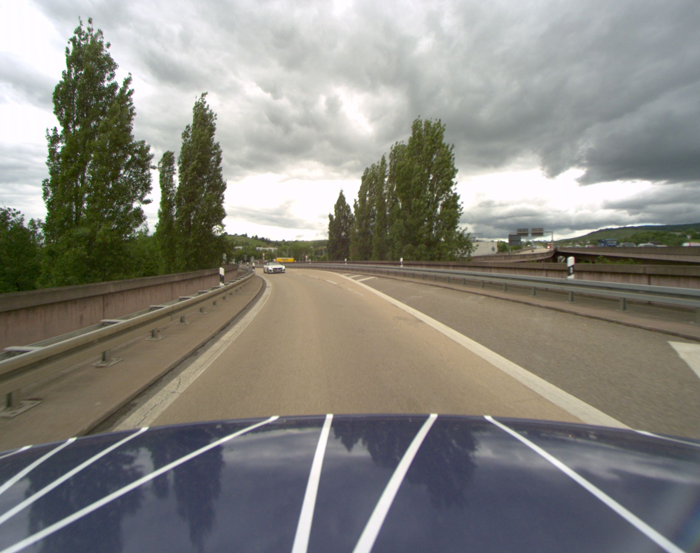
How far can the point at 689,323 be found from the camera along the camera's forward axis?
6487 millimetres

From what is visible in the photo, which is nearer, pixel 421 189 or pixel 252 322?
pixel 252 322

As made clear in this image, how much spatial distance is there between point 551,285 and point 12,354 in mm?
10878

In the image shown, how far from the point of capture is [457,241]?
32888mm

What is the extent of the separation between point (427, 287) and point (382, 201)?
3085 centimetres

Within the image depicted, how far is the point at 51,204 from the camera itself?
14503mm

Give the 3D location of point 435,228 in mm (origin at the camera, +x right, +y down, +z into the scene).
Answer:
(8935, -5102, 33047)

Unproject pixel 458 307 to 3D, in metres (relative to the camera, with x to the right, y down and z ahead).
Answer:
(3.24, 0.91, 9.58)

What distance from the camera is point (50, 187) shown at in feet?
47.8

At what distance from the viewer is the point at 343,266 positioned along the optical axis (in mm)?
31532

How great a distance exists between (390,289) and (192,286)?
335 inches

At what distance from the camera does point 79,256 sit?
1344cm

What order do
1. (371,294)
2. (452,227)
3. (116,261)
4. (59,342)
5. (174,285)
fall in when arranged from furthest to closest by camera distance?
1. (452,227)
2. (116,261)
3. (371,294)
4. (174,285)
5. (59,342)

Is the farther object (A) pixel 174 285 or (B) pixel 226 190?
(B) pixel 226 190

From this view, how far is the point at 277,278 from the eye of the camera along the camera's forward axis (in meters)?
25.7

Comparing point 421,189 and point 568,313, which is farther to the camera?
point 421,189

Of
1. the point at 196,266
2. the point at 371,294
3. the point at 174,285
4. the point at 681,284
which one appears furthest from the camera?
the point at 196,266

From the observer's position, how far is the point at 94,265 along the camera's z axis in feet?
51.9

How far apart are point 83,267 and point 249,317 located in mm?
11101

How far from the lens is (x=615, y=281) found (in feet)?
27.3

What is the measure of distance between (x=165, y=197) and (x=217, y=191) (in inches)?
167

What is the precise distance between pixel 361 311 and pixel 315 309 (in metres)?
1.57

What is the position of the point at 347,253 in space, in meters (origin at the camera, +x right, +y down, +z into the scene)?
(-0.60, -4.33, 57.98)
